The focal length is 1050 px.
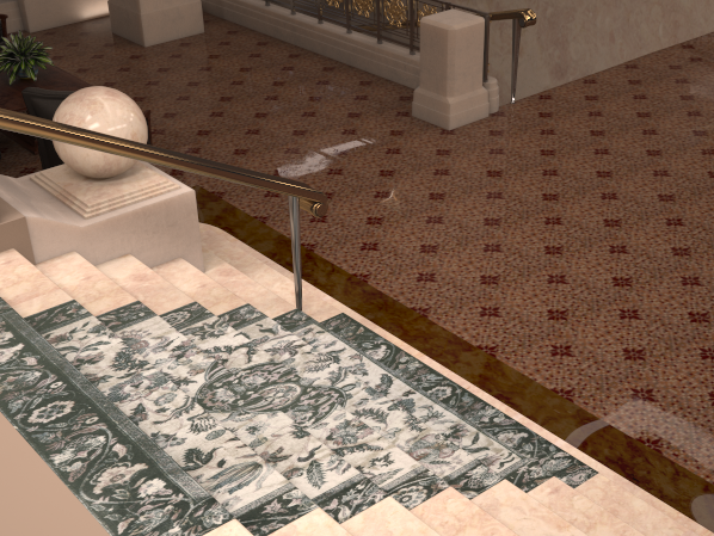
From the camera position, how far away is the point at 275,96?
9.31m

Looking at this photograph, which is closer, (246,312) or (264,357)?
(264,357)

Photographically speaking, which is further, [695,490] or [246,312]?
[246,312]

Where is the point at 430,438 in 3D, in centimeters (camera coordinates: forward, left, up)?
(433, -30, -71)

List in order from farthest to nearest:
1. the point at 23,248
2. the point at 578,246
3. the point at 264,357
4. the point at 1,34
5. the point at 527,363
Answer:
the point at 1,34 > the point at 578,246 > the point at 527,363 > the point at 23,248 > the point at 264,357

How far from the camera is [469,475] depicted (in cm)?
412

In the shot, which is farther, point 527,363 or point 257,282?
point 257,282

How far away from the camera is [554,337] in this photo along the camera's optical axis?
19.1 ft

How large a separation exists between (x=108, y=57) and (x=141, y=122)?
513cm

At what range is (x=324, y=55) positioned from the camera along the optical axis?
1025 centimetres

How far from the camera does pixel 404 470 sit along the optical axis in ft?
13.0

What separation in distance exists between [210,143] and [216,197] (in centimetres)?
102

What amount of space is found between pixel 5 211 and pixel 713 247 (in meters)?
4.24

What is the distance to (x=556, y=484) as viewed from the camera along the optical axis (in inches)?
169

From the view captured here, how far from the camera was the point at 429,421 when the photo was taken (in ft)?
15.3

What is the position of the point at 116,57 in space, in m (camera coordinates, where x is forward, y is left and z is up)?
(10.40, 2.35, 2.05)

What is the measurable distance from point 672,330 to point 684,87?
398 centimetres

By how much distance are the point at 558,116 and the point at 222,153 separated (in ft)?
8.99

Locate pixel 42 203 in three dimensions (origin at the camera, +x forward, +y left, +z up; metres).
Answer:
(5.50, 1.65, 0.34)

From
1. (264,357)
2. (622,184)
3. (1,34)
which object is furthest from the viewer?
(1,34)

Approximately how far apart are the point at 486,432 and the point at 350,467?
100 cm

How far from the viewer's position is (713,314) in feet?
19.6

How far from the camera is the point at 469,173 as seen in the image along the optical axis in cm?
775
